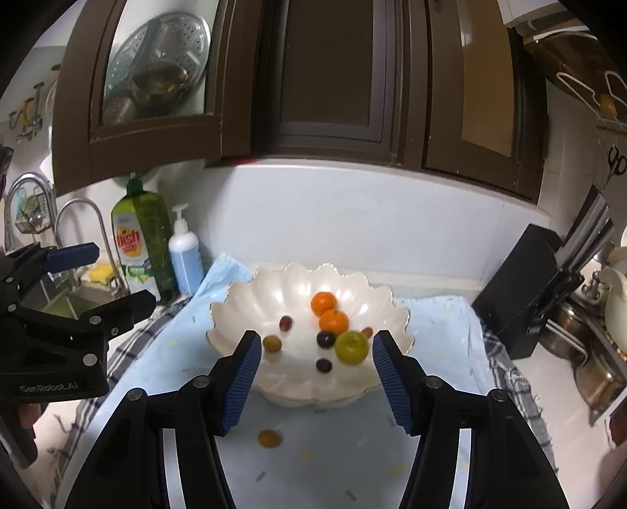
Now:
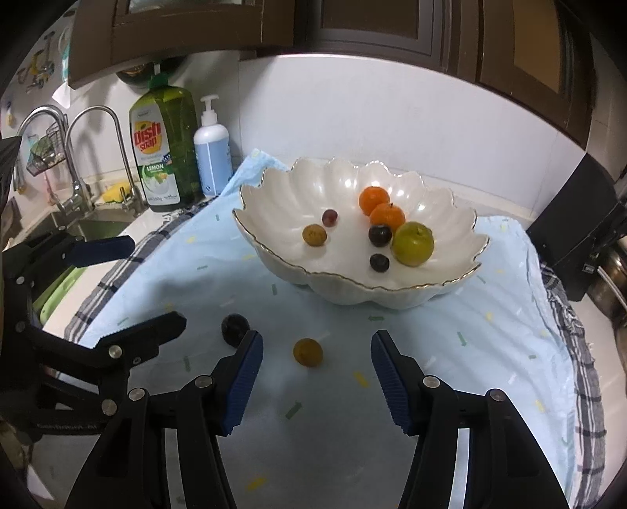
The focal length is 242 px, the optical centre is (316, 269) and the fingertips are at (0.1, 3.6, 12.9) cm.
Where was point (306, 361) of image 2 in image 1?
[267, 445]
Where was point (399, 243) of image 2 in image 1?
[339, 350]
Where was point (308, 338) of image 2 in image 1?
[267, 429]
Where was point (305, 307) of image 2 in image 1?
[264, 409]
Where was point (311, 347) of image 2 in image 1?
[269, 436]
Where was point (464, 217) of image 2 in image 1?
[400, 315]
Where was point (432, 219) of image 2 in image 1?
[372, 319]
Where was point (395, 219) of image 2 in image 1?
[339, 325]
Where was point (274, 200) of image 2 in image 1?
[239, 310]
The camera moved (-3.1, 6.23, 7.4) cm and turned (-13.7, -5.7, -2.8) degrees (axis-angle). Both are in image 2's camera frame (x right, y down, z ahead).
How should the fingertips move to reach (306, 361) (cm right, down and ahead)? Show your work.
Same point in image 1: (267, 445)
Lens distortion: too large to triangulate
Depth ≈ 17.5 cm
Right of the camera ≈ -0.8 cm
Down from the camera ≈ 7.1 cm
Offset = (right, down, depth) − fingertips = (-0.8, 7.1, 17.5) − (0.1, 3.6, 12.9) = (-0.9, 3.5, 4.6) cm
Between the fingers? no
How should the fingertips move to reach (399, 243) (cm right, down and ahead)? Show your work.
Same point in image 1: (339, 350)
Lens distortion: too large to triangulate
Depth ≈ 25.0 cm
Right of the camera ≈ 9.0 cm
Down from the camera ≈ -2.8 cm
Offset = (right, down, depth) − fingertips = (9.0, -2.8, 25.0) − (0.1, 3.6, 12.9) = (8.9, -6.4, 12.1) cm
Between the fingers? no
